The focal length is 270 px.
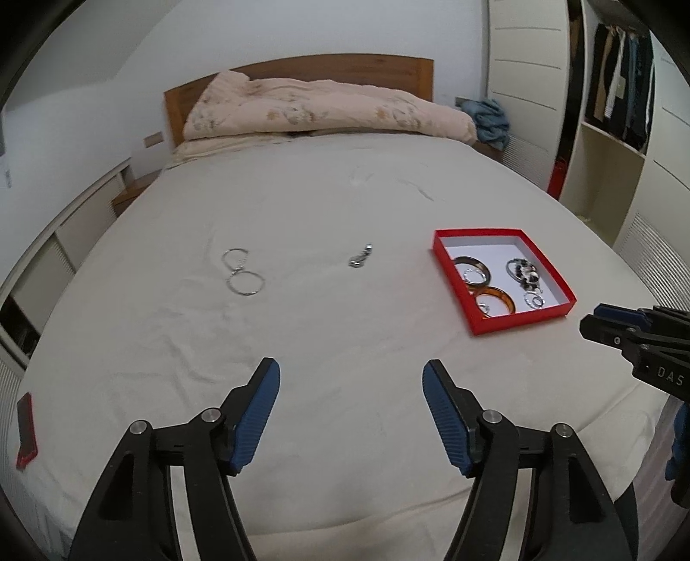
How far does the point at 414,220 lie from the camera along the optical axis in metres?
0.554

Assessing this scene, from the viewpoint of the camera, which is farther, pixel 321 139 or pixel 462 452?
pixel 321 139

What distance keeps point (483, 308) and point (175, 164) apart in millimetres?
1579

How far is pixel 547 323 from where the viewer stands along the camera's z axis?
0.340 m

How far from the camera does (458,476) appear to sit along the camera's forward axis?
210 millimetres

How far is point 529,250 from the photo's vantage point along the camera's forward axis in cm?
43.1

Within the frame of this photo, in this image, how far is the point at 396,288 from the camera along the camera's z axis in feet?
1.336

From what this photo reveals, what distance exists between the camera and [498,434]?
64mm

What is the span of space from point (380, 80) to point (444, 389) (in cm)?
188.3

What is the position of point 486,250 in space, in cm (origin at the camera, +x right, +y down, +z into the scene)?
(26.3, -8.0, 46.1)

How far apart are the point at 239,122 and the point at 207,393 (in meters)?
1.330

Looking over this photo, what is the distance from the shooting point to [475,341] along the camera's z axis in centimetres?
33.0

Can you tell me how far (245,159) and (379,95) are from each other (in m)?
0.864

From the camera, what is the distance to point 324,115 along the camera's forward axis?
1.102 meters

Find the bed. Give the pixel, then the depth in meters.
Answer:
(327, 345), 0.336 meters

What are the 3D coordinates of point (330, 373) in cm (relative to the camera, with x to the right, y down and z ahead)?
(-2.3, 9.7, 30.8)

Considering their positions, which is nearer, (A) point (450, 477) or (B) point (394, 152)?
(A) point (450, 477)

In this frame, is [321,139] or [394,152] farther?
[321,139]
